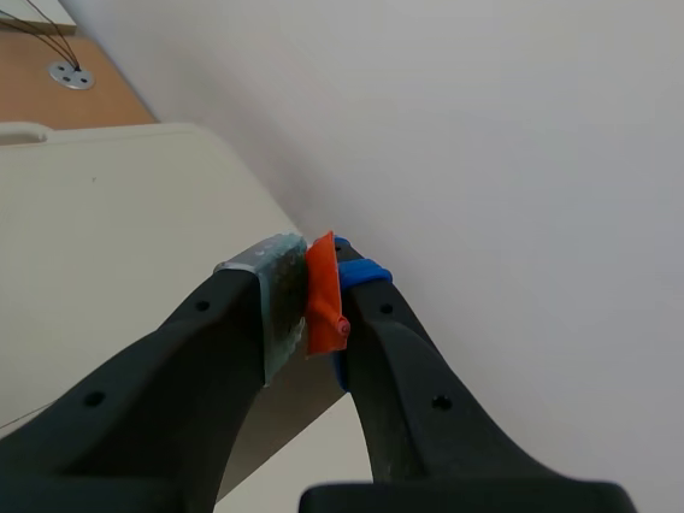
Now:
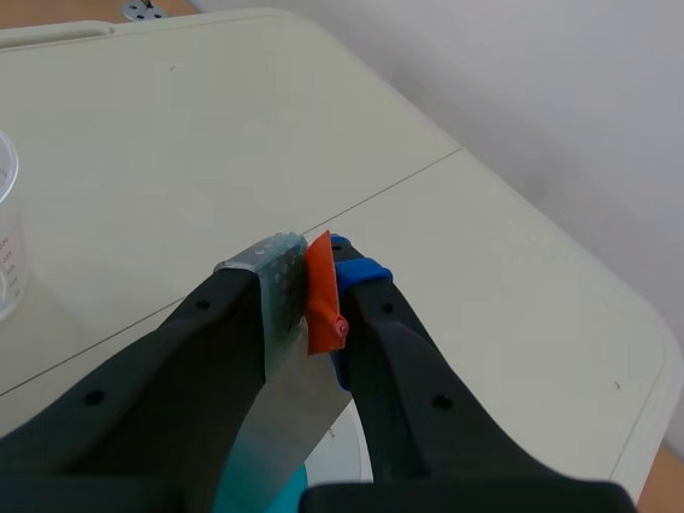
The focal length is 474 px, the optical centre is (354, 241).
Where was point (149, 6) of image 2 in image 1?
[77, 69]
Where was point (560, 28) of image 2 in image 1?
[414, 185]
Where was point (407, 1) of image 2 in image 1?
[306, 131]
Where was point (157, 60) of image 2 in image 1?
[81, 170]
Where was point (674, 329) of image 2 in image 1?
hidden
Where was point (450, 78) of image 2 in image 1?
[332, 198]
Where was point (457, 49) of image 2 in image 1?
[339, 178]
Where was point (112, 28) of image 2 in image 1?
[45, 134]
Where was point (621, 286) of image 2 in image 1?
hidden
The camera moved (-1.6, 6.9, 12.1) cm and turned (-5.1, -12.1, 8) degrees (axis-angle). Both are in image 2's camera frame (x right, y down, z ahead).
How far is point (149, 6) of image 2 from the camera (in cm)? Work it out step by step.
Match in image 1: (77, 69)
Lens distortion: small
With the camera's turn undone = (77, 69) rotated by (5.1, 12.1, -8) degrees = (170, 71)
Parallax in y = 71 - 6 = 65 px
Pixels from centre = 71 - 241 = -170 px
Depth = (focal length · move down - pixels from centre · move ahead) / parallax = (474 · 6.9 - (-170) · 12.1) / 65 = (3270.6 - (-2057)) / 65 = 5327.6 / 65 = 82.0 cm
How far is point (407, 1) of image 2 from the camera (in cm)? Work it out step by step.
Match in image 1: (306, 131)
Lens distortion: small
With the camera's turn undone = (306, 131) rotated by (5.1, 12.1, -8) degrees = (388, 87)
Parallax in y = 87 - 1 = 86 px
Pixels from centre = 87 - 241 = -154 px
Depth = (focal length · move down - pixels from centre · move ahead) / parallax = (474 · 6.9 - (-154) · 12.1) / 86 = (3270.6 - (-1863.4)) / 86 = 5134 / 86 = 59.7 cm
